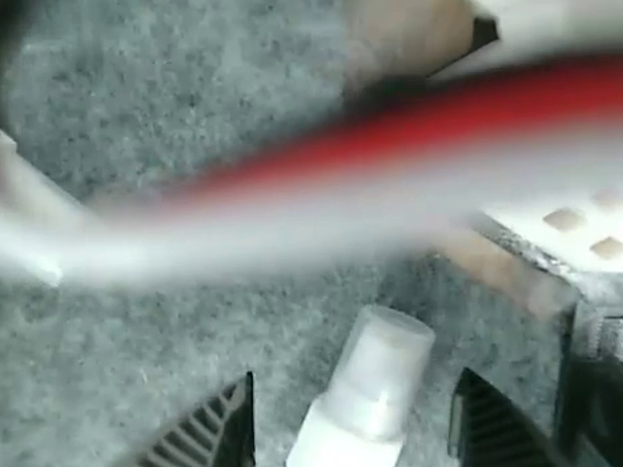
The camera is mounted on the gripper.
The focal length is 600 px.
[request] Report the depth value at point (x=510, y=451). Give it in inches. Format: JSON
[reply] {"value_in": 3.5}
[request] Find the distance between point (x=273, y=455) and the camera. Give it in inches. Format: JSON
[reply] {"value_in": 6.3}
[request] Estimate the distance between the camera and point (x=431, y=454). Give it in inches. Format: JSON
[reply] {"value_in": 6.2}
